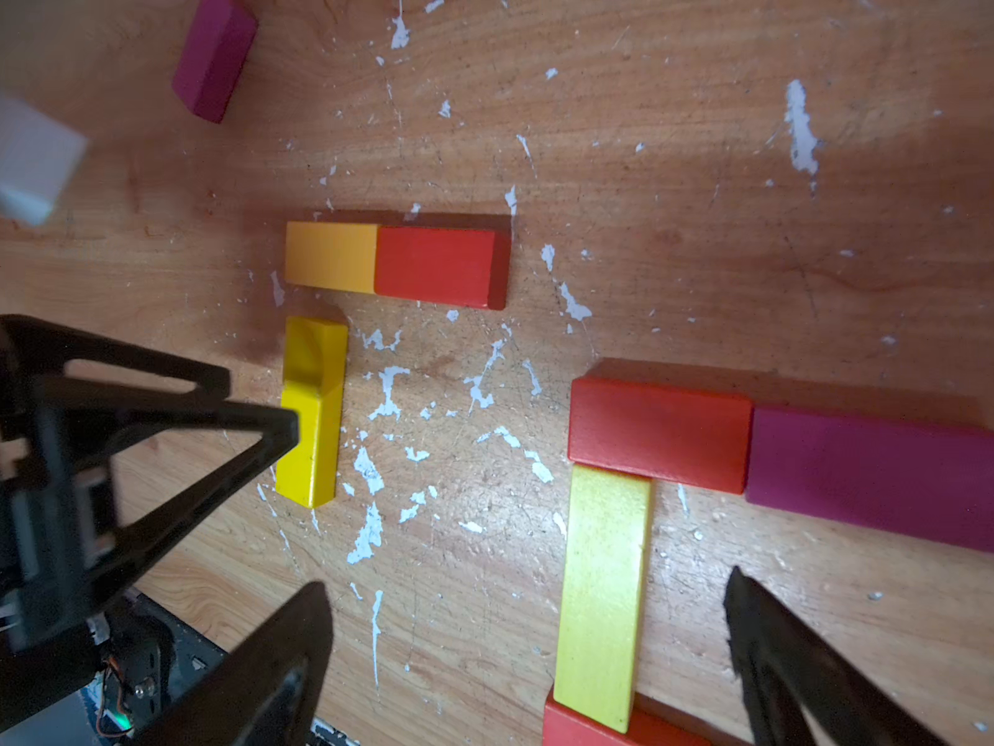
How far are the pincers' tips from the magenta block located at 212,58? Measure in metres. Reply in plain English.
The separation between the fingertips and the magenta block located at 212,58 measures 0.304 m.
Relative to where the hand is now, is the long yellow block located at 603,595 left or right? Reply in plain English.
To bring the tool in line with the long yellow block located at 603,595, nudge it right.
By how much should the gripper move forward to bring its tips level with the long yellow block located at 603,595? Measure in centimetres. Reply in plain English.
Along where the gripper points, the separation between its tips and the long yellow block located at 603,595 is 3.9 cm.
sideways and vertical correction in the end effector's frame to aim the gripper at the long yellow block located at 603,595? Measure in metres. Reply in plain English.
In the tool frame, pointing the fingers straight at the long yellow block located at 603,595 calls for a shift of 0.026 m to the right and 0.050 m down.
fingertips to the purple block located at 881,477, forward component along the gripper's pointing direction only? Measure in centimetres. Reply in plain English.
The remaining forward travel before the fingers are even with the purple block located at 881,477 is 2.9 cm.
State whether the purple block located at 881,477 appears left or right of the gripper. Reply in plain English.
Measured against the claw, the purple block located at 881,477 lies right.
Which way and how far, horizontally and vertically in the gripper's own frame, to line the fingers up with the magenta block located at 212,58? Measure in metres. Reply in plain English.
To center the magenta block located at 212,58 on the tool axis, the gripper moves 0.177 m to the left and 0.126 m up.
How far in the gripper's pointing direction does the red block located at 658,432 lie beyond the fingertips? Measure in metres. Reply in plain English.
The red block located at 658,432 lies ahead of the gripper tips, along the gripper axis, by 0.054 m.
